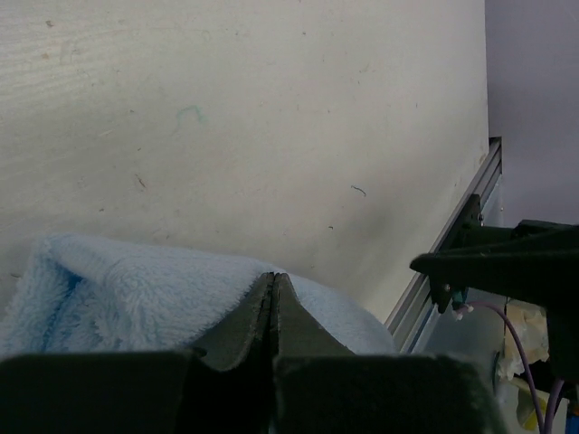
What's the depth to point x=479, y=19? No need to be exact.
50 centimeters

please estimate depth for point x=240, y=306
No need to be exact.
10 centimeters

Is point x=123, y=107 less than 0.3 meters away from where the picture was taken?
yes

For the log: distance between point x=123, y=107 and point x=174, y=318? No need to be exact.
8 centimeters

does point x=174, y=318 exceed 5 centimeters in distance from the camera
yes

